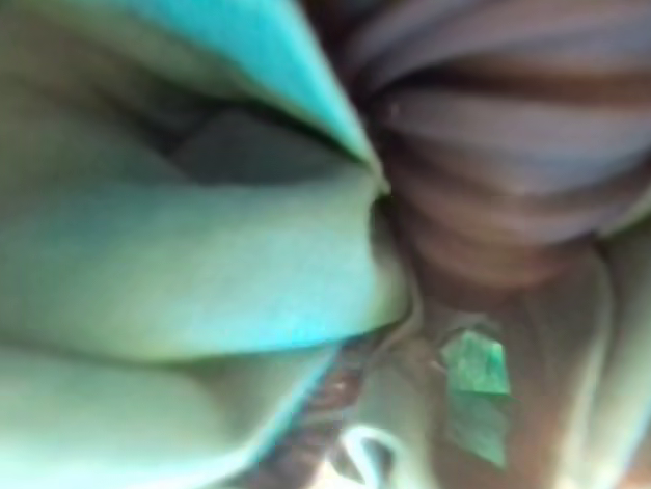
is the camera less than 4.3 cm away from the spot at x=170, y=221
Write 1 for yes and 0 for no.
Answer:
0
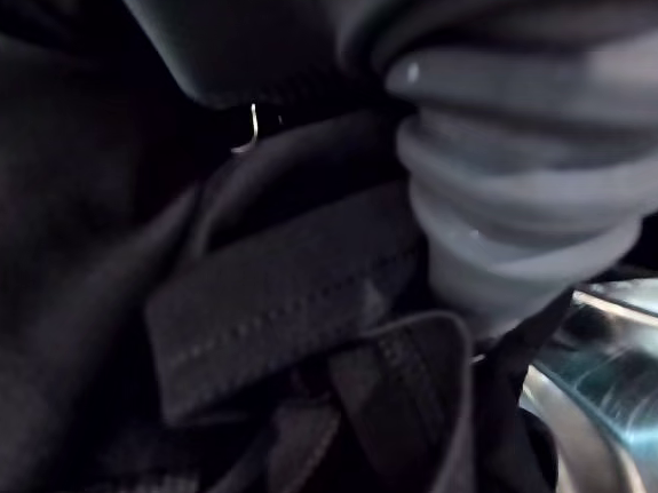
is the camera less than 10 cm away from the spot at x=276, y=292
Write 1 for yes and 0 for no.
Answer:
1
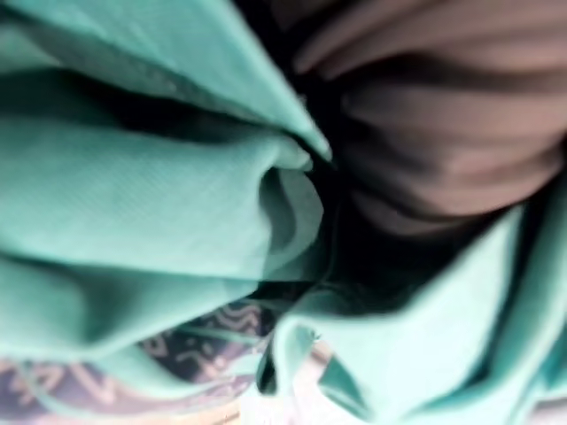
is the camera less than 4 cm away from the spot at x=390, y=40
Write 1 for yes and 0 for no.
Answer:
0
